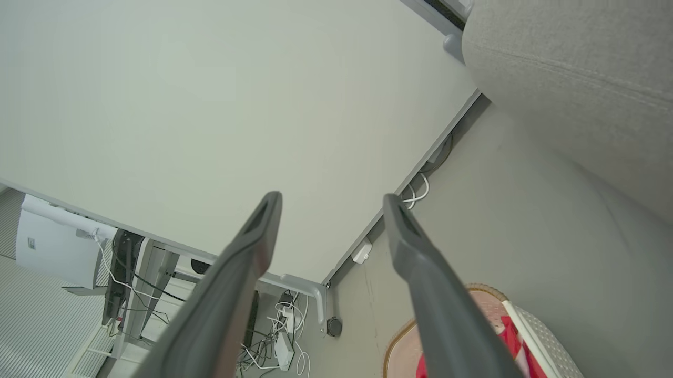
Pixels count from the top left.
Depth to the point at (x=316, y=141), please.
about 73.9 cm
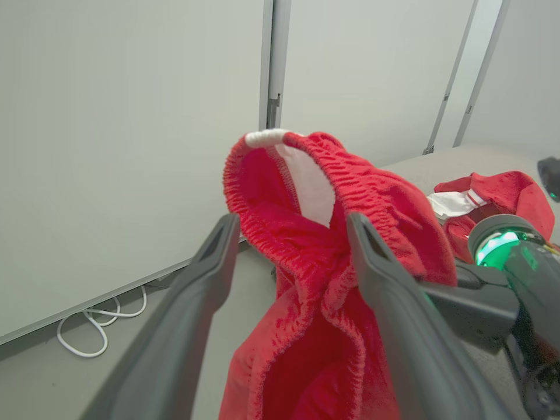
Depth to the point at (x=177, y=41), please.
about 54.8 cm
